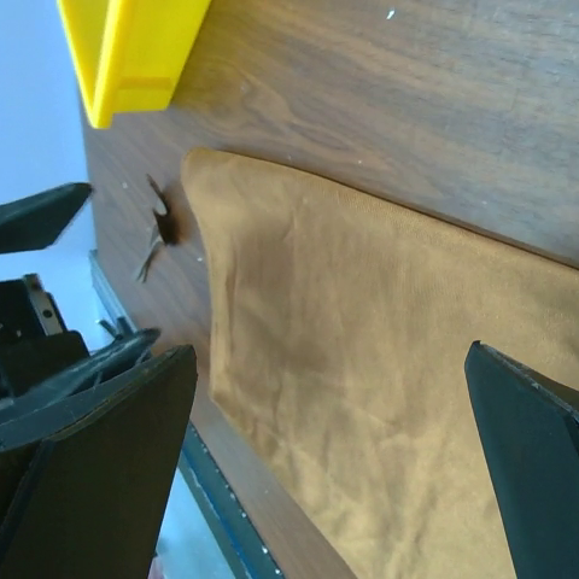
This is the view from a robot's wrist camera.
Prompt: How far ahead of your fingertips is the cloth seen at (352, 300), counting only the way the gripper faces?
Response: 0.077 metres

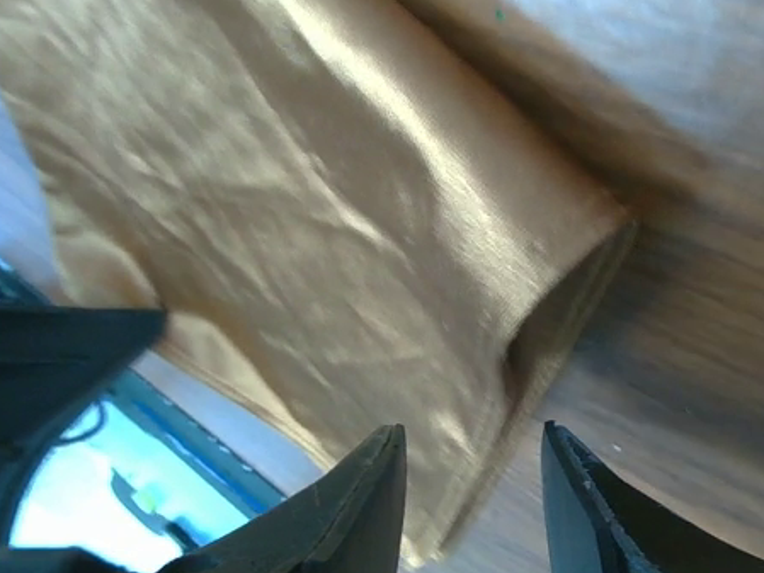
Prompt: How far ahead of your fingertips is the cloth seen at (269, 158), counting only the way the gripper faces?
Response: 0.072 metres

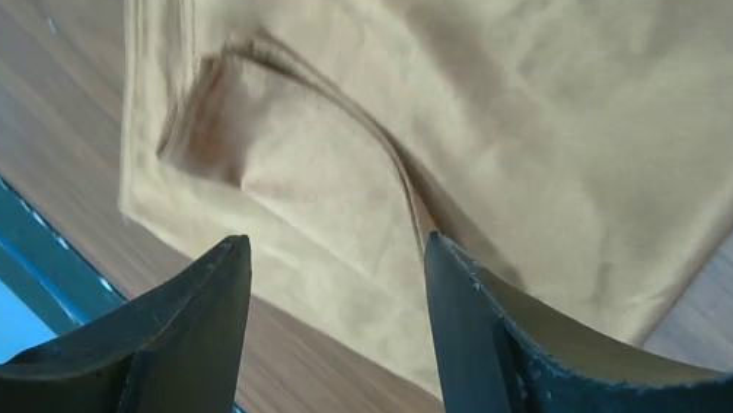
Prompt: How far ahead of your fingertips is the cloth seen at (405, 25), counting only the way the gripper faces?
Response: 0.093 metres

